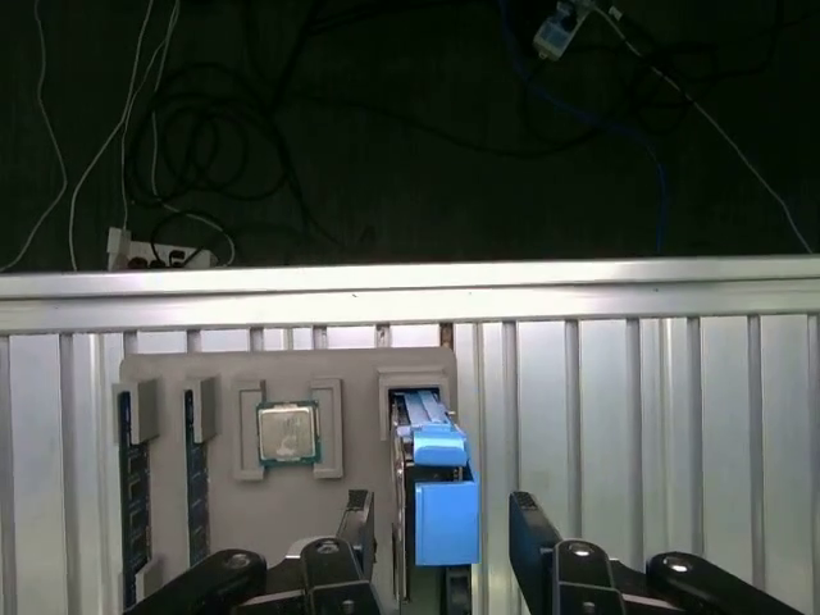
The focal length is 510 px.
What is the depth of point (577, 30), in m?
1.144
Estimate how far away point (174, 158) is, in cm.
114.1
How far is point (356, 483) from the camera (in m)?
0.310
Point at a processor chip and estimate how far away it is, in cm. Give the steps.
Pixel: (288, 441)
Endpoints: (286, 403), (289, 463)
Size in the image = sqrt((289 - 286)^2 + (463 - 403)^2) = 60 px
Physical size: about 3.6 cm
Depth = focal length * physical size / size in the image = 510 * 3.6 / 60 = 30.6 cm
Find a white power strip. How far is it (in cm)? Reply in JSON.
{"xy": [123, 250], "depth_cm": 111.8}
